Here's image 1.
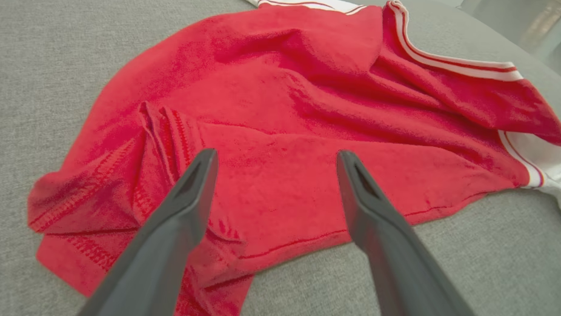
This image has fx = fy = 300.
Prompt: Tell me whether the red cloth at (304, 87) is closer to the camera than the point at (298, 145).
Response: Nope

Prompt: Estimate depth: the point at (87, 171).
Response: 11.6 centimetres

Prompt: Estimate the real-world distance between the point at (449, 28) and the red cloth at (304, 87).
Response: 35.8 centimetres

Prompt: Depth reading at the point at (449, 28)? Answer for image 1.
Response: 44.1 centimetres

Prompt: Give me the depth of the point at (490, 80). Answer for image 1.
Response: 24.2 centimetres

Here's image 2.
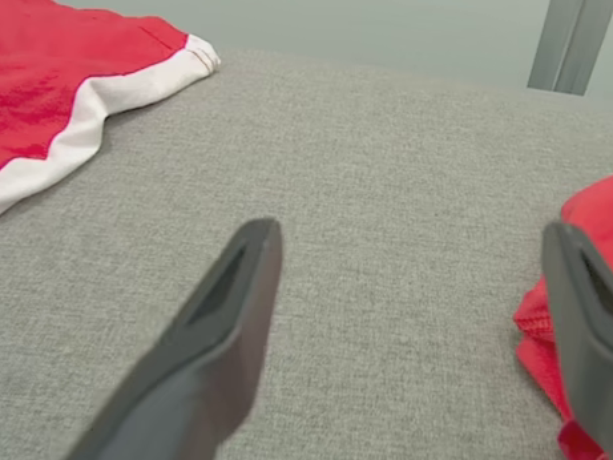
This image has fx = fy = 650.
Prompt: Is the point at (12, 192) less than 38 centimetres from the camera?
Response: Yep

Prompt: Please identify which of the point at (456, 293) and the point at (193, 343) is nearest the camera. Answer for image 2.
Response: The point at (193, 343)

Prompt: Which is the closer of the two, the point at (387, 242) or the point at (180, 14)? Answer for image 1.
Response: The point at (387, 242)

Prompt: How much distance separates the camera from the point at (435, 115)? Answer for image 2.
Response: 40.4 centimetres

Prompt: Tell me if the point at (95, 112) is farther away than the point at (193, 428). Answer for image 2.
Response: Yep

